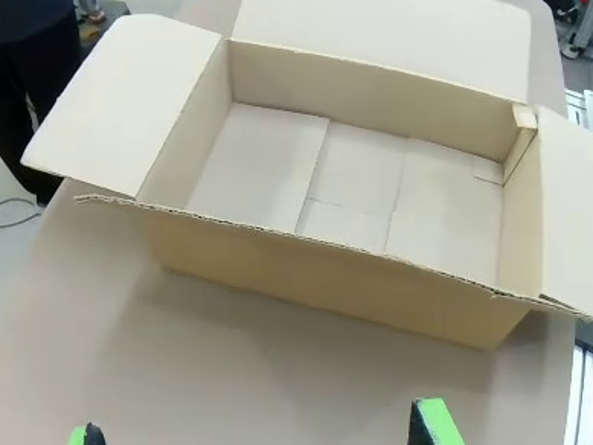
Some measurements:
Measured in 3D, the distance from the spot at pixel (339, 108) to the spot at pixel (301, 381) is 0.329 m.
The spot at pixel (455, 63) sits 0.589 m from the camera.
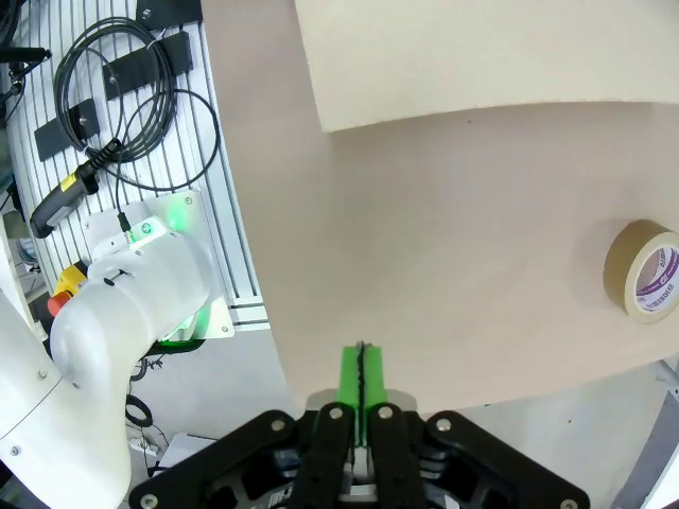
Measured in 3D, the distance from the spot at pixel (45, 363) to the spot at pixel (101, 270) is 0.188 m.
The spot at pixel (384, 85) sits 0.221 m from the camera.
